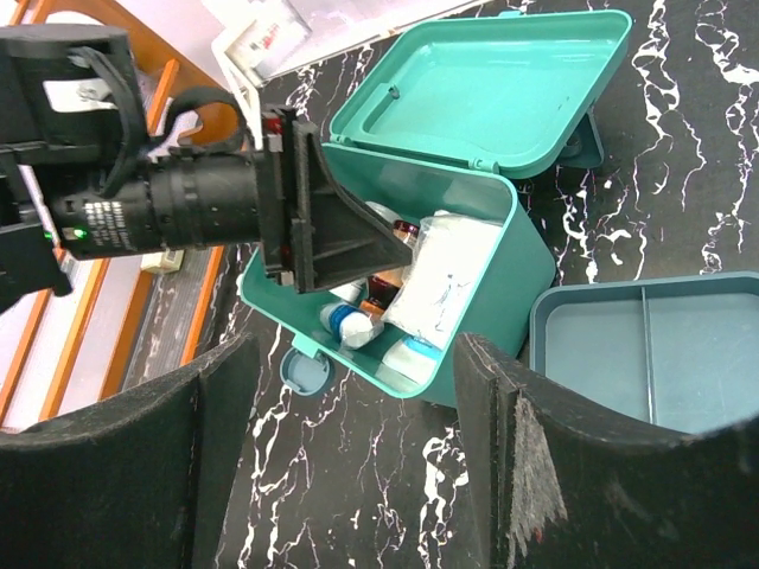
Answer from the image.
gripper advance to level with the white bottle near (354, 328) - 0.145 m
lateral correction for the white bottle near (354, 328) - Left: 0.012 m
